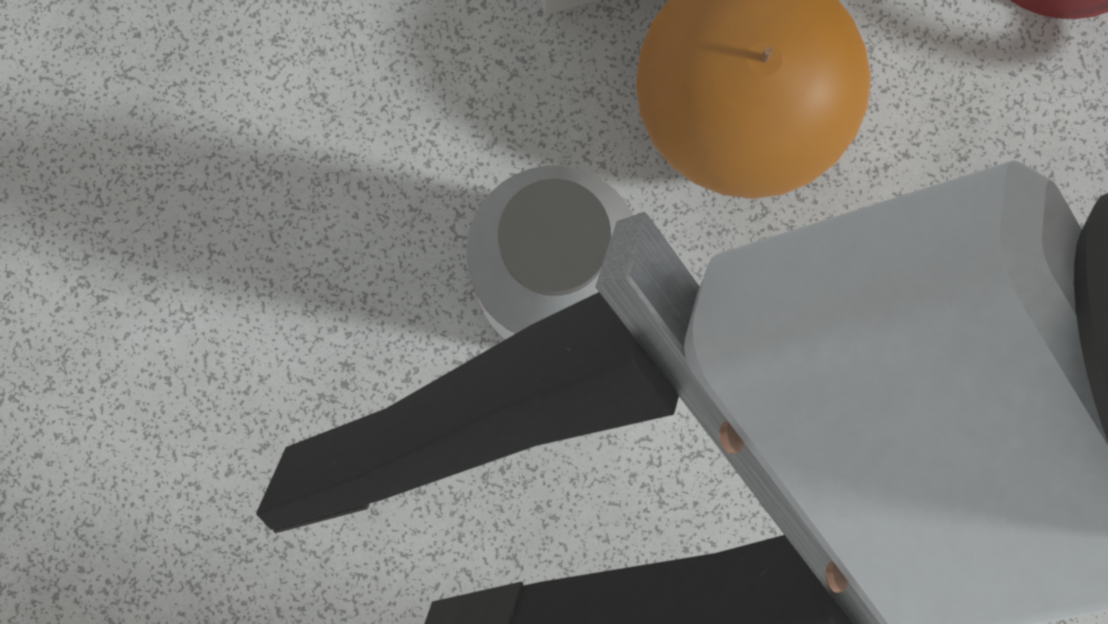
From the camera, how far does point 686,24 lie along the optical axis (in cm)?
58.0

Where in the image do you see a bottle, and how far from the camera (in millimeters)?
(540, 244), 503 millimeters

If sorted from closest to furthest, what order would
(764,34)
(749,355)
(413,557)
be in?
(749,355) → (764,34) → (413,557)

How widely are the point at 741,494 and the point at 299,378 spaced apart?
151 millimetres

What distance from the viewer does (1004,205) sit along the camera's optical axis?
25.4 cm

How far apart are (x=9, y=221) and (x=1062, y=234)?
451 mm

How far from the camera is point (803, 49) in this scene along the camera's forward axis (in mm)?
572

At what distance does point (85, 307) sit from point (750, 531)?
0.232 m

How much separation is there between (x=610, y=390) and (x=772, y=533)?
1.161ft

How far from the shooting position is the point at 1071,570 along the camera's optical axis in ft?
0.931

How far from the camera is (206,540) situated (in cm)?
62.6

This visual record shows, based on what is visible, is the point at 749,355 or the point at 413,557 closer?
the point at 749,355

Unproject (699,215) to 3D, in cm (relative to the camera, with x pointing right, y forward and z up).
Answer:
(4.8, 63.5, 3.2)

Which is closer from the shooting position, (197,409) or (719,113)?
(719,113)

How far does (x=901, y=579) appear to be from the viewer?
0.295 metres

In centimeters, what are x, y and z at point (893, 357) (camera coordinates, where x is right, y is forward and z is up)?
(4.7, 26.2, -0.6)

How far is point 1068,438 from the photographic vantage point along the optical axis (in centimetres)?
26.5

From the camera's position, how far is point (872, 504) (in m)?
0.284
